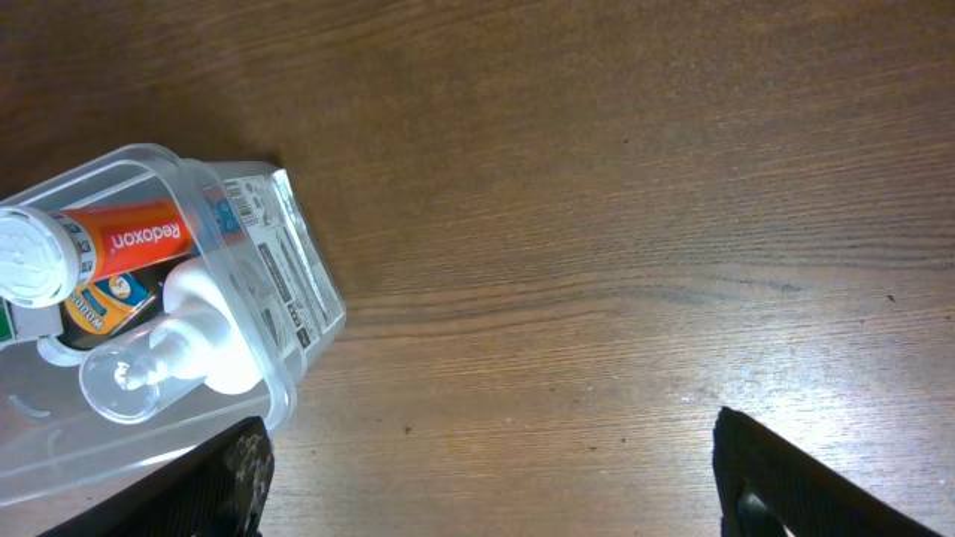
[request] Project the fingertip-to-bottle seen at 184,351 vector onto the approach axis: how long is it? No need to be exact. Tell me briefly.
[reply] Estimated 3 inches.
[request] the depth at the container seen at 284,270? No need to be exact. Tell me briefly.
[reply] Roughly 10 inches.
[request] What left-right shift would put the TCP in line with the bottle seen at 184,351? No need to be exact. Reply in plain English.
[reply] 4 inches left to line up with the bottle seen at 184,351.
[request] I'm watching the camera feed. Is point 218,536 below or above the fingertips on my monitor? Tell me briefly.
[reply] In the shot, point 218,536 is below the fingertips.
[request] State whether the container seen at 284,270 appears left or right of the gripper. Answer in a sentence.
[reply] It's left for the container seen at 284,270.
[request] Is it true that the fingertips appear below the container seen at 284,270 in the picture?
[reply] Yes.
